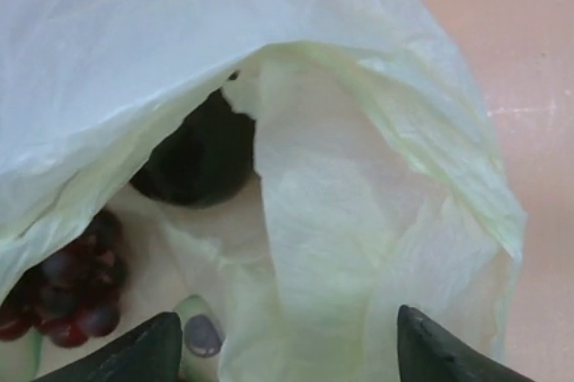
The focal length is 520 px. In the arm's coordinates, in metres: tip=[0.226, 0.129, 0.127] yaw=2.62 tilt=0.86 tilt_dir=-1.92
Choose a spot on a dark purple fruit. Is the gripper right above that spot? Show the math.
Dark purple fruit: at (198, 155)
Where the gripper would land: (313, 306)
Gap right in the picture ≈ -0.055 m
Gap up in the picture ≈ 0.061 m
Picture right, in the arm's axes = (cos(yaw), sin(yaw)) = (cos(2.62), sin(2.62)) = (-0.867, 0.498)
Picture up, in the arm's axes = (-sin(yaw), cos(yaw)) = (-0.498, -0.867)
Move = gap right * picture right + gap up * picture up = -0.055 * (-0.867, 0.498) + 0.061 * (-0.498, -0.867) = (0.017, -0.080) m
Goal = tip + move = (0.226, 0.129) + (0.017, -0.080) = (0.243, 0.049) m
Distance to move = sqrt(0.017^2 + (-0.080)^2) = 0.082 m
Lined up (within 0.02 m)? 0.082 >= 0.02, so no
